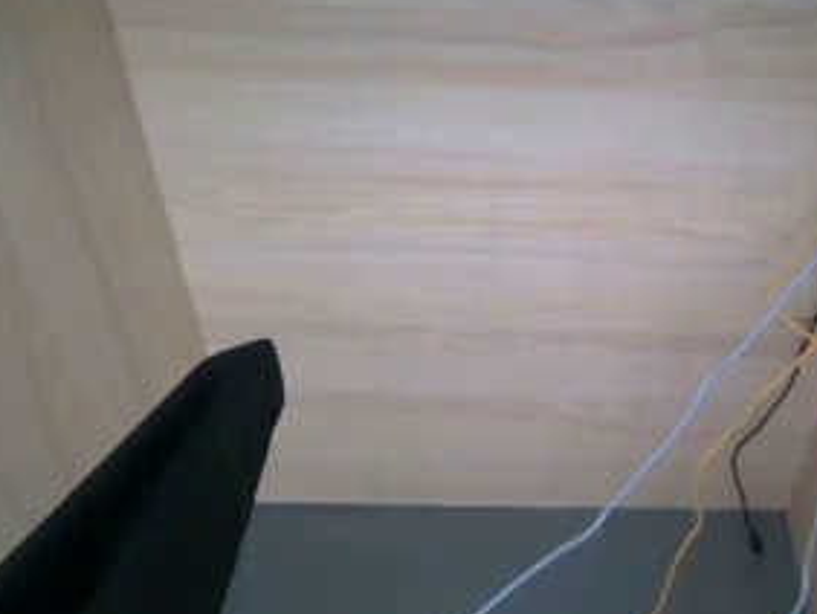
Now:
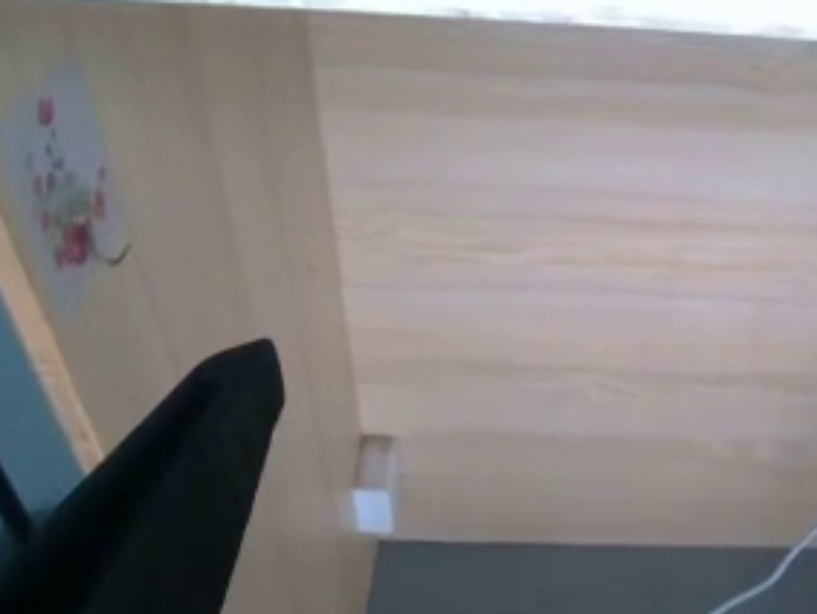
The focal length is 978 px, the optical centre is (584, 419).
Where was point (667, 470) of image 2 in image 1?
[521, 429]
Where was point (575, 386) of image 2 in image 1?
[416, 344]
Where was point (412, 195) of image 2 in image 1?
[229, 156]
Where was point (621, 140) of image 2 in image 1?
[418, 100]
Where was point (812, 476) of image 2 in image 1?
[664, 435]
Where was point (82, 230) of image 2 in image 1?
out of view
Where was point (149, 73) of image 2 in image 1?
out of view
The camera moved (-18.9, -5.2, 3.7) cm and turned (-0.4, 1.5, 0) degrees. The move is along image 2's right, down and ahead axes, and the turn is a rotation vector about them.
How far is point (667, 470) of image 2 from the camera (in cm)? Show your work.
In image 1: (521, 429)
Lens distortion: small
Without the rotation = (521, 429) rotated by (0.4, -1.5, 0) degrees = (495, 422)
Parallax in x = 495 - 667 = -172 px
Pixels from centre = 495 - 584 = -89 px
Depth = (focal length * move right - pixels from centre * move ahead) / parallax = (978 * (-18.9) - (-89) * 3.7) / (-172) = (-18484.2 - (-329.3)) / (-172) = -18154.9 / (-172) = 105.6 cm
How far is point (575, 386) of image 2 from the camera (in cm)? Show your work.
In image 1: (416, 344)
Lens distortion: small
Without the rotation = (416, 344) rotated by (0.4, -1.5, 0) degrees = (389, 337)
Parallax in x = 389 - 575 = -186 px
Pixels from centre = 389 - 584 = -195 px
Depth = (focal length * move right - pixels from centre * move ahead) / parallax = (978 * (-18.9) - (-195) * 3.7) / (-186) = (-18484.2 - (-721.5)) / (-186) = -17762.7 / (-186) = 95.5 cm
